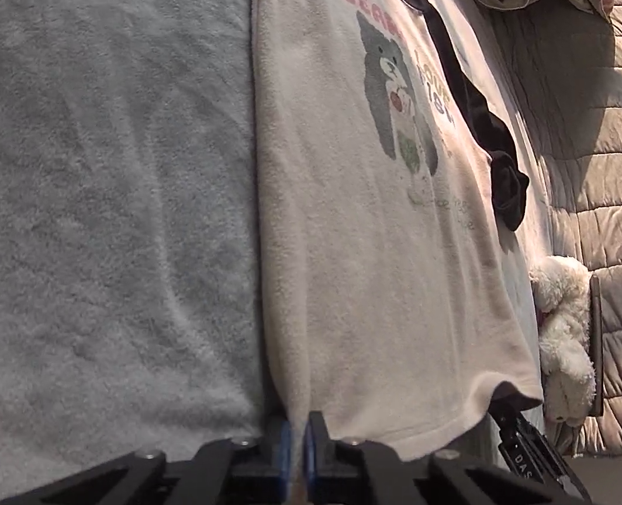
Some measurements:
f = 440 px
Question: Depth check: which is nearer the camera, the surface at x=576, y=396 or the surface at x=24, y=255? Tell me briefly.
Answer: Pretty sure it's the surface at x=24, y=255.

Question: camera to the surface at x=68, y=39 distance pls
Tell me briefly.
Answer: Estimated at 104 millimetres.

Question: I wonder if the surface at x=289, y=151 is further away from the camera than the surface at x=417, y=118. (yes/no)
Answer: no

